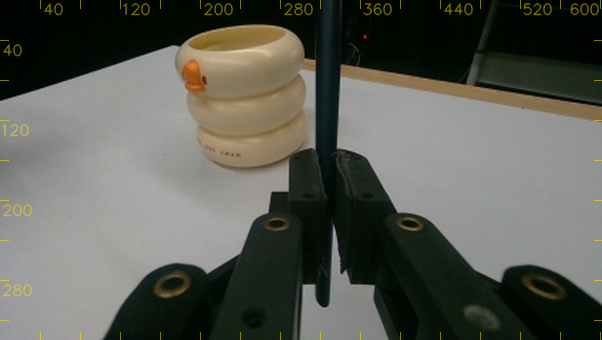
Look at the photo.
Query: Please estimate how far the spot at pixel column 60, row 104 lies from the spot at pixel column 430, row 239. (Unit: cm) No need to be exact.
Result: Around 50 centimetres, point to point.
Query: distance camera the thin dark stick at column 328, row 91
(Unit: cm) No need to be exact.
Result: The depth is 8 centimetres.
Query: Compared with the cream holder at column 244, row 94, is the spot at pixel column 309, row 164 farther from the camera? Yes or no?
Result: No.
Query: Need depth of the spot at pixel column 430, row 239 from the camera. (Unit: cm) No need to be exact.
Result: Around 6 centimetres.
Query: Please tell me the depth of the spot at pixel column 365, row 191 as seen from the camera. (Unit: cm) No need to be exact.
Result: The camera is 7 centimetres from the spot at pixel column 365, row 191.
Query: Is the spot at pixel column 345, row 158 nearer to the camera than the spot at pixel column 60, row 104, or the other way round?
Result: Going with the spot at pixel column 345, row 158.
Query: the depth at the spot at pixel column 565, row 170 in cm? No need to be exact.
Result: Estimated at 24 centimetres.
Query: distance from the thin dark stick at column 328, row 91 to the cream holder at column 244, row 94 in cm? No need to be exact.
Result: My estimate is 15 centimetres.
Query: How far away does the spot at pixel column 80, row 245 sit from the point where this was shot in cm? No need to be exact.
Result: The camera is 21 centimetres from the spot at pixel column 80, row 245.
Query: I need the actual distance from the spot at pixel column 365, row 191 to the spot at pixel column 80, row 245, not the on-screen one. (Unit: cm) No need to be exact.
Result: About 22 centimetres, straight-line.
